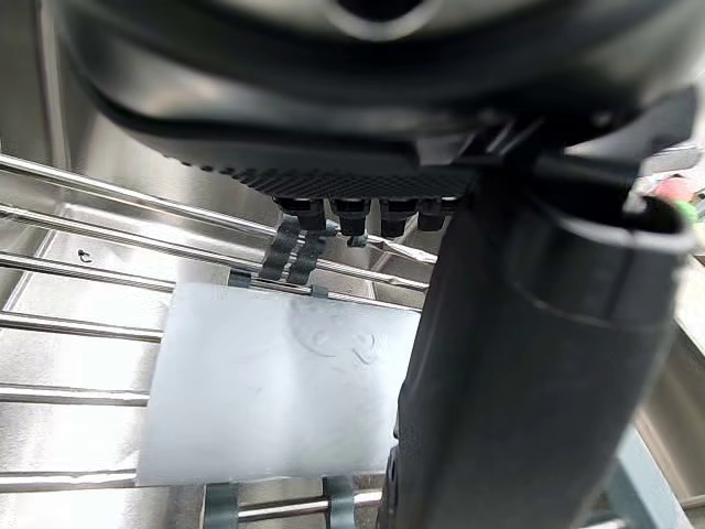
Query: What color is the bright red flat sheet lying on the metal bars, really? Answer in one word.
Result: White
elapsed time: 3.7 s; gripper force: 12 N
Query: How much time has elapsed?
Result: The elapsed time is 3.7 s.
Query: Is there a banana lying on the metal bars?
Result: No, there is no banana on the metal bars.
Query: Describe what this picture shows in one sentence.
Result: A black gripper hangs over a pale flat sheet resting on a rack of metal bars across a stainless steel sink.
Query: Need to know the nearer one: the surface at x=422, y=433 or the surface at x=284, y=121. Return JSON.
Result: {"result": "surface at x=284, y=121"}
